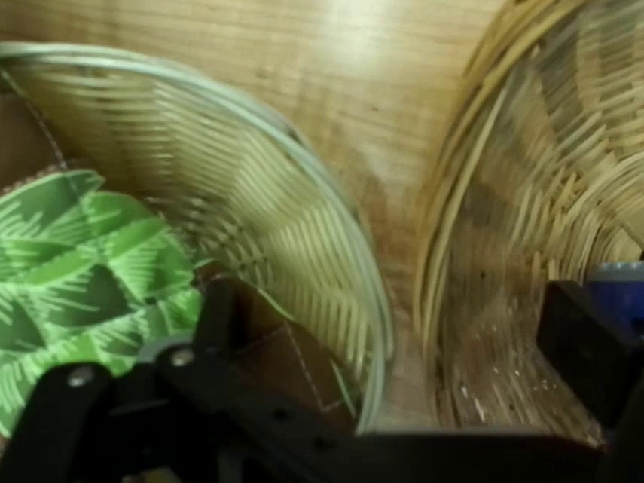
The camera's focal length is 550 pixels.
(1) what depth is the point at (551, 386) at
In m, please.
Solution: The camera is 0.186 m from the point at (551, 386).
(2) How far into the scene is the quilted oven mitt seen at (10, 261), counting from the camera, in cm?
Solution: It's 13.2 cm away.
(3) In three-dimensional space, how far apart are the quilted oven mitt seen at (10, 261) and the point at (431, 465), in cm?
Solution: Straight line: 10.9 cm.
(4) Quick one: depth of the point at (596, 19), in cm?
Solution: Around 16.5 cm.
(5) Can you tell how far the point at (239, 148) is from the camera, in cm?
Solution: The depth is 17.7 cm.
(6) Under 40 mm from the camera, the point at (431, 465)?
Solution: no
